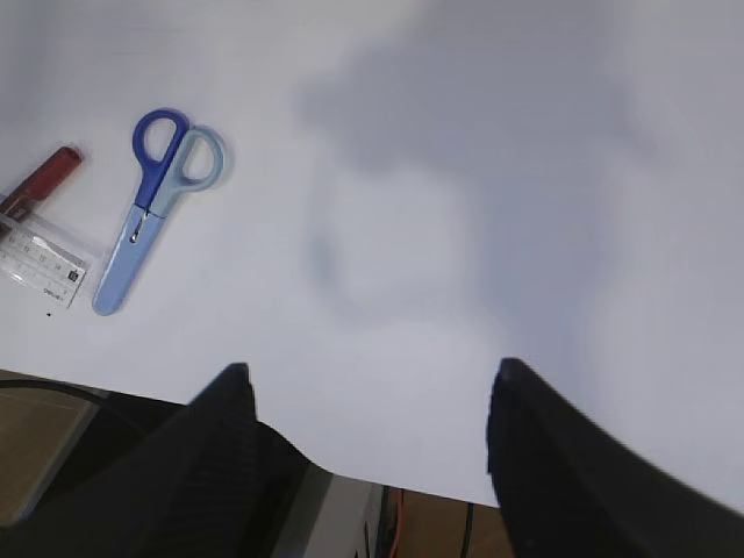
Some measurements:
Input: Suppose each object is pasted where the other one was. Is the blue scissors at (164, 183) now to the left or right of the ruler at (31, 260)?
A: right
B: left
Output: B
Input: Which way does the blue scissors at (164, 183) travel if it's shoved inward, toward the photo's middle, left or right?
A: left
B: right
Output: B
Input: If the gripper must move toward the ruler at (31, 260), should it shift right or left in this view?
A: right
B: left
Output: B
